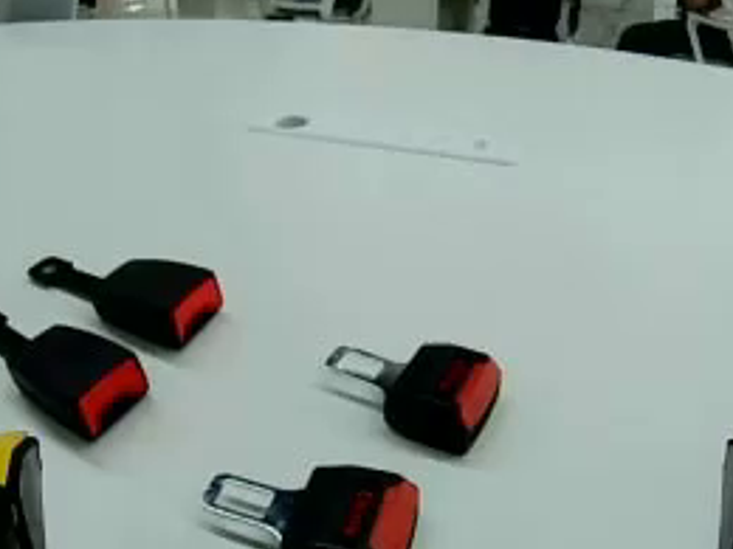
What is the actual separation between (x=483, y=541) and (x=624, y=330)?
179mm

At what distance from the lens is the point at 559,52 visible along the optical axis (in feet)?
3.40

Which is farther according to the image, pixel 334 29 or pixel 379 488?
pixel 334 29

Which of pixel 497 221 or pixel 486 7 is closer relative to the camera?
pixel 497 221

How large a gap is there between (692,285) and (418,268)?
0.20 metres

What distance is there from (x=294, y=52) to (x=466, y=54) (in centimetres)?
30.7

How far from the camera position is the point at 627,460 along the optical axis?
10.57 inches

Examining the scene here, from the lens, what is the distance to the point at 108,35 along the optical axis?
1217 mm

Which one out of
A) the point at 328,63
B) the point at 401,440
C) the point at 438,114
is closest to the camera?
the point at 401,440

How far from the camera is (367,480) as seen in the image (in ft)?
0.77

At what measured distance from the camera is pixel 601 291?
390 millimetres

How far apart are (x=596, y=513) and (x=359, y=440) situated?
12.0 cm

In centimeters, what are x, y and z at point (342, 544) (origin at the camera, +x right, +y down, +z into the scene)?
(-0.9, 10.4, 21.2)

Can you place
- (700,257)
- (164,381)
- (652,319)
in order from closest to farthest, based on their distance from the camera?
(164,381), (652,319), (700,257)

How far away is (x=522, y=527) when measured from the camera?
24.2cm

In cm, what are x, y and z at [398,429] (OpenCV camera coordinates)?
(1.6, 7.8, 29.2)

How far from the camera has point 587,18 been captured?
2827mm

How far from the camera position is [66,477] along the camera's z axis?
257mm

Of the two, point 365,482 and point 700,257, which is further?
point 700,257

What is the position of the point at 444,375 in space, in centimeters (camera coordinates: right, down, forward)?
(3.8, 5.0, 29.0)

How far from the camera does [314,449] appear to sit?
0.934 ft

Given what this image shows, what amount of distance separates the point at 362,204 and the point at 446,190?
0.261 ft

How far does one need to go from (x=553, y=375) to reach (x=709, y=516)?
0.12 metres
